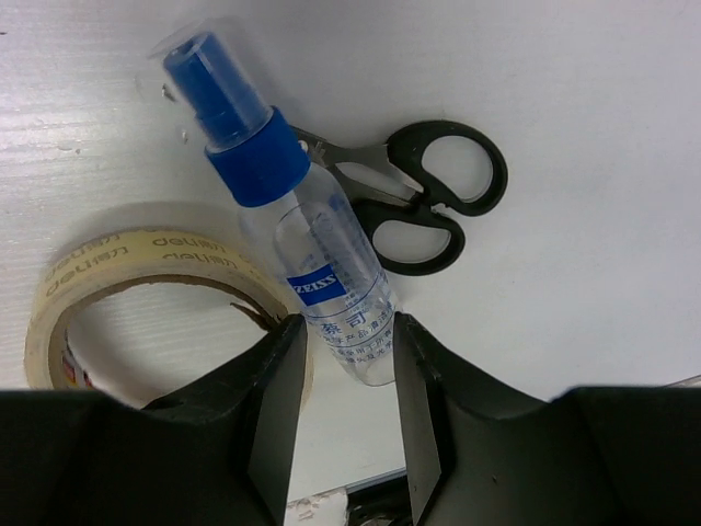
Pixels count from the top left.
To grab the blue-capped bottle @ (300, 227) from the side while staying clear of the tape roll, approach from its right or left side, camera's view?
right

If a robot misplaced the tape roll onto the blue-capped bottle @ (300, 227)'s location, which direction in the image fixes it, right or left?
left

